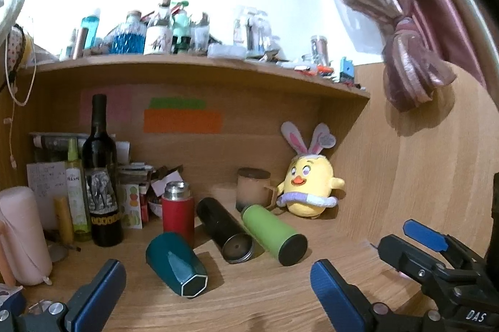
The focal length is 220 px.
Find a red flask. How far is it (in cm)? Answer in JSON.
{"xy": [177, 198], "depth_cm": 38.4}
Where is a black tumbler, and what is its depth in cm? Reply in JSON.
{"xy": [235, 244], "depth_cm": 38.5}
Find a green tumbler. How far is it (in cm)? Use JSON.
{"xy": [275, 236], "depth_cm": 38.6}
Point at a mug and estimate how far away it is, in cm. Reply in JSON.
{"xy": [253, 182], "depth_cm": 55.9}
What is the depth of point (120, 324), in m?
0.232
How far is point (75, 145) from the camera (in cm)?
35.6
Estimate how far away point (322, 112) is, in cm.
60.8
